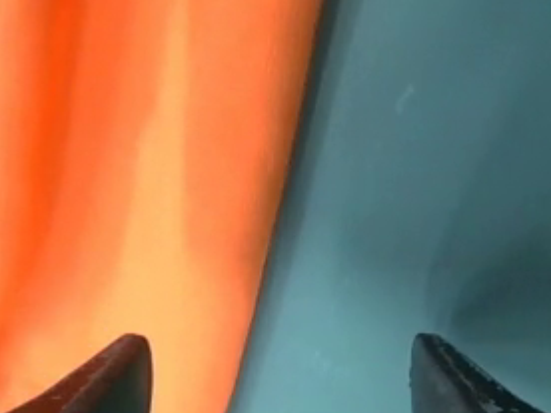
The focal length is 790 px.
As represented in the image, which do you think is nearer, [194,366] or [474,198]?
[474,198]

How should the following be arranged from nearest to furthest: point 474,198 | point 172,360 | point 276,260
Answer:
1. point 474,198
2. point 276,260
3. point 172,360

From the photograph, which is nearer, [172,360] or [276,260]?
[276,260]

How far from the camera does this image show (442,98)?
0.128 metres

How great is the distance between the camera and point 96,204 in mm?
188

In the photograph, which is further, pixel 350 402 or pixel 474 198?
pixel 350 402

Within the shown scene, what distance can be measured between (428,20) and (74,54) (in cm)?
8.1

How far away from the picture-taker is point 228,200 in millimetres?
160

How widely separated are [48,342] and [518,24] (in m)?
0.158

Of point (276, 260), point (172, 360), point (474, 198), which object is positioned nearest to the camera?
point (474, 198)

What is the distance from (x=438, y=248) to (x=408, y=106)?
27 millimetres

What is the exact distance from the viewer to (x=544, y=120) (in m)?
0.119

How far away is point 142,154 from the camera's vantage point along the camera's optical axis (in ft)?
0.565

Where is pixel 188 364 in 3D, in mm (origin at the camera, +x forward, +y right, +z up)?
(192, -21, -39)

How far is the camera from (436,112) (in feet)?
0.426

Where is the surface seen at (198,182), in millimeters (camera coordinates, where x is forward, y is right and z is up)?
(163, -16, 5)

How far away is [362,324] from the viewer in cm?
16.4

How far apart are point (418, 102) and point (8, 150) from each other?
0.097m

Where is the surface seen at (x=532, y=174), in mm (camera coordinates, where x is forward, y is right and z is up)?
(124, 41, 5)

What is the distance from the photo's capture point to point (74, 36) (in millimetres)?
166

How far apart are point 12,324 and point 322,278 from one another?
0.099 meters

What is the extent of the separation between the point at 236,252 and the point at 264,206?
0.014 meters

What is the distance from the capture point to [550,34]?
0.369ft
